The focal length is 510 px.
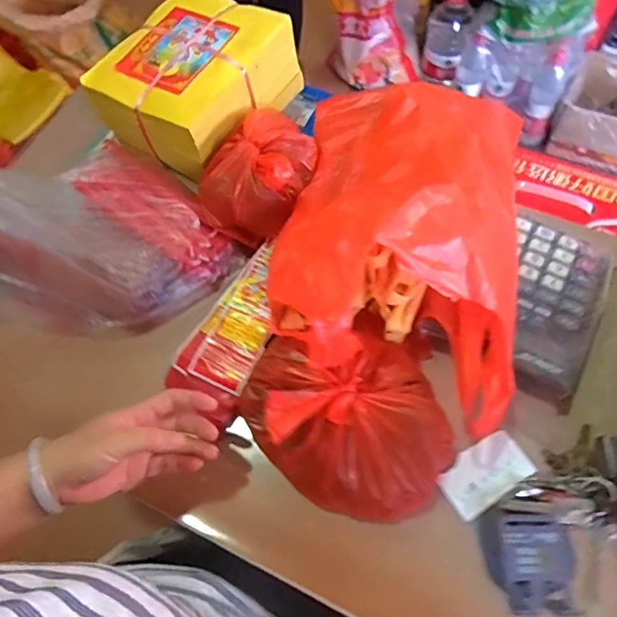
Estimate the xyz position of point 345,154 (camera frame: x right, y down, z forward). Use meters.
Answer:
(0.044, -0.181, 0.597)

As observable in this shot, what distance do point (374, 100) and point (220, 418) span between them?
1.392 feet

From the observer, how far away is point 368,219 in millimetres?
441

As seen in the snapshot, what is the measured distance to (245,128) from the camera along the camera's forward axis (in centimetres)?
59.9

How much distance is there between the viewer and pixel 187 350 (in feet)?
1.786

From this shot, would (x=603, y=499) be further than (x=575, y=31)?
No

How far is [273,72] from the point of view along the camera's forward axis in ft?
2.146

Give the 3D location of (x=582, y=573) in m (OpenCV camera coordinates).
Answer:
(0.249, 0.241, 0.463)

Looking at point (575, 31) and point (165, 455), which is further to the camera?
point (575, 31)

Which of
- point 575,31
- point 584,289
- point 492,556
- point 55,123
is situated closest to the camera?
point 492,556

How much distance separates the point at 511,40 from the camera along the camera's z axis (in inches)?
57.22

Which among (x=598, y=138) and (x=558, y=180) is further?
(x=598, y=138)

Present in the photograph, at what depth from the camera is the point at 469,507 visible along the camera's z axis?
493 mm

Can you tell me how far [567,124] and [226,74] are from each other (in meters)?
1.309

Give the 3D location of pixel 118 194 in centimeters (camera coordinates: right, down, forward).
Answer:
(-22.4, -13.4, 60.2)

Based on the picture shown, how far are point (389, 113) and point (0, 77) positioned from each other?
1.478 meters

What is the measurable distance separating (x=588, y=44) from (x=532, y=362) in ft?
4.811

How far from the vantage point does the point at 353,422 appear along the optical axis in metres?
0.463

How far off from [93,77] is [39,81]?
1204 mm

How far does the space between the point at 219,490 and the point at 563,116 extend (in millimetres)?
1514

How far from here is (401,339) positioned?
1.751ft

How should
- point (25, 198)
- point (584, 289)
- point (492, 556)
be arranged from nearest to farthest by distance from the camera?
1. point (492, 556)
2. point (584, 289)
3. point (25, 198)

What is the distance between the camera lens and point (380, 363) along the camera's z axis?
0.495 m
